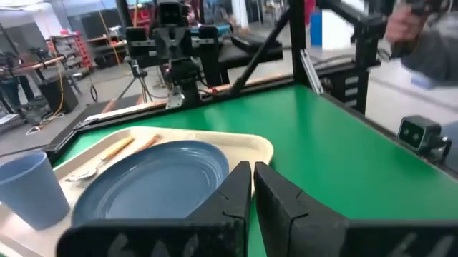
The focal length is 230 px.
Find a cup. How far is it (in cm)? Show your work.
Location: (32, 195)
Edges: (15, 160), (46, 228)
Apparent size = √((46 − 15)² + (228 − 160)²) = 75 px
Physical size ≈ 12.3 cm
Distance = focal length × physical size ÷ apparent size = 230 × 12.3 ÷ 75 = 37.7 cm
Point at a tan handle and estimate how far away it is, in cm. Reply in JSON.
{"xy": [123, 143], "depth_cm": 62.1}
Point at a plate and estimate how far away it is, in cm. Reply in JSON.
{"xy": [156, 185], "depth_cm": 43.9}
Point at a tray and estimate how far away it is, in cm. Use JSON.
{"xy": [242, 146], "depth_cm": 49.9}
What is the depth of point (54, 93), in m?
3.570
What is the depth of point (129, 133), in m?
0.666
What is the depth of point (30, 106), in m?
3.558
